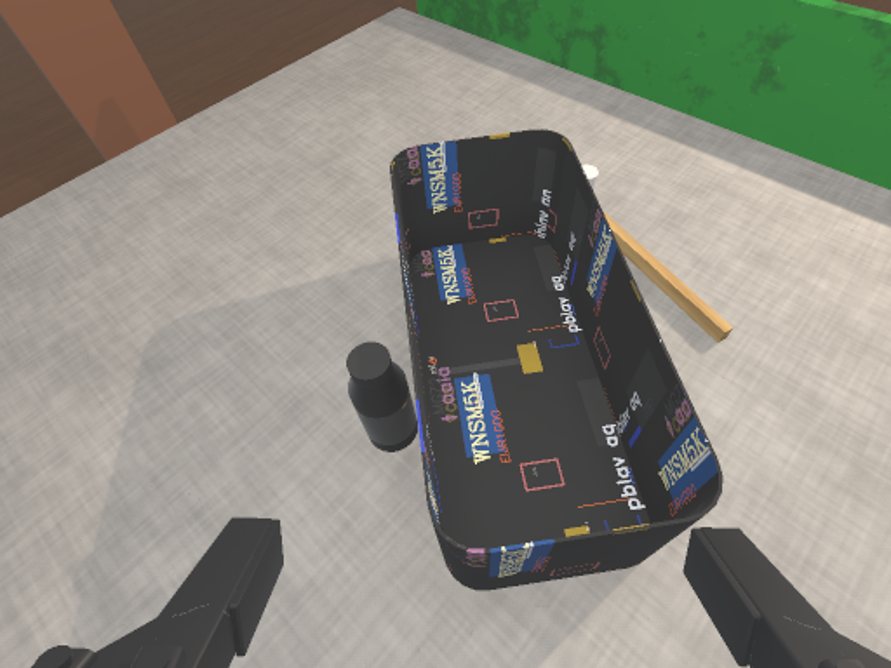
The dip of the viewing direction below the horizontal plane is 55 degrees.
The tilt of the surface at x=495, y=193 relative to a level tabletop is 90 degrees.
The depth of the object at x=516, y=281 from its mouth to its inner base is 0.126 m.
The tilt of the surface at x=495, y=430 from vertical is 90 degrees.
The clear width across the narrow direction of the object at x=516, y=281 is 0.153 m.
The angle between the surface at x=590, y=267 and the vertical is 0 degrees.
